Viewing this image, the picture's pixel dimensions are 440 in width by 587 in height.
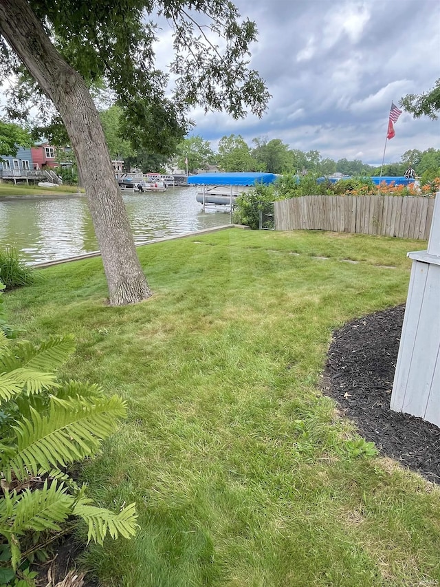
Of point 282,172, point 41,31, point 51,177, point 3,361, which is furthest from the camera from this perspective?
point 51,177

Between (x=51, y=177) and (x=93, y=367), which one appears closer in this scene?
(x=93, y=367)

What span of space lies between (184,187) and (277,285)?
6336 centimetres

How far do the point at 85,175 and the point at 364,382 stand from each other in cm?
382

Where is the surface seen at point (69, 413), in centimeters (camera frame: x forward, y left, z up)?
(120, 55, -44)

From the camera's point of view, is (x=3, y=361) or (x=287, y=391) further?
(x=287, y=391)

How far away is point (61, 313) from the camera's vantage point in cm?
411

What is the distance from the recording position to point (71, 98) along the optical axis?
12.5ft

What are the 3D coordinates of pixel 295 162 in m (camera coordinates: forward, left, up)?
(72.62, -16.75, 29.21)

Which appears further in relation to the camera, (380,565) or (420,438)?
(420,438)

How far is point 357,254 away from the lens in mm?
6777

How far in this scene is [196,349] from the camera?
3.01 metres

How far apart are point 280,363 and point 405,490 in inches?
48.7

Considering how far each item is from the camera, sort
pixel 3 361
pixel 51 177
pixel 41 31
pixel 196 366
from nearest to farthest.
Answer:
pixel 3 361
pixel 196 366
pixel 41 31
pixel 51 177

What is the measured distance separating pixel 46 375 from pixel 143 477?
2.47ft

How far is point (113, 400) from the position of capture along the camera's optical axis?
127cm

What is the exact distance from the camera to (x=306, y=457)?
1729mm

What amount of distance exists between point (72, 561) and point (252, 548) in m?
0.70

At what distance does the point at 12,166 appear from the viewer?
3959 cm

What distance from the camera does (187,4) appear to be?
516 centimetres

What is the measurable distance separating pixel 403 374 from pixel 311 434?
0.64 metres

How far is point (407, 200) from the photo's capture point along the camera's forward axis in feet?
27.6

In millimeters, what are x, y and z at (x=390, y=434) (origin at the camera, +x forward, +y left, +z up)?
(1846, -962, -797)
